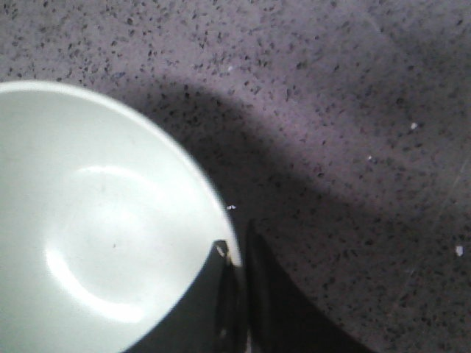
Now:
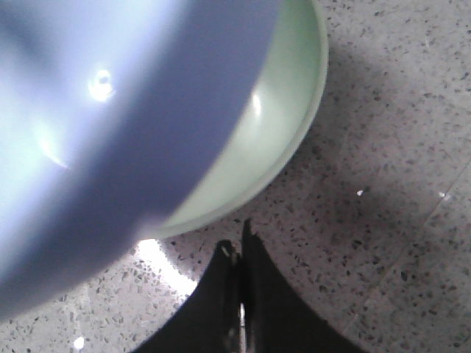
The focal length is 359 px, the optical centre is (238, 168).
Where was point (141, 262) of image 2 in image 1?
out of view
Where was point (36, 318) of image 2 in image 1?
out of view
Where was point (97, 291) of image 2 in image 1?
out of view
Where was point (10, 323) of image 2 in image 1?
out of view
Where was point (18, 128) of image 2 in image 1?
out of view
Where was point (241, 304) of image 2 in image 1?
on the gripper
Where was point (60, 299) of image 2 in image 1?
out of view
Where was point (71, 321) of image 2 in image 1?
out of view
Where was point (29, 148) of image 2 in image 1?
out of view
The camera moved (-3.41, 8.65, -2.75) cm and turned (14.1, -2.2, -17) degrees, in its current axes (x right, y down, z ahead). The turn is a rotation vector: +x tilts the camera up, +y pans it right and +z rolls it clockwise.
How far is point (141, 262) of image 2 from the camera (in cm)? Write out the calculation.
Same point in image 1: out of view, so can't triangulate
Estimated depth: about 16.5 cm
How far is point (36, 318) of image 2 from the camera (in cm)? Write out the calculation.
Same point in image 1: out of view, so can't triangulate
Estimated depth: about 16.8 cm
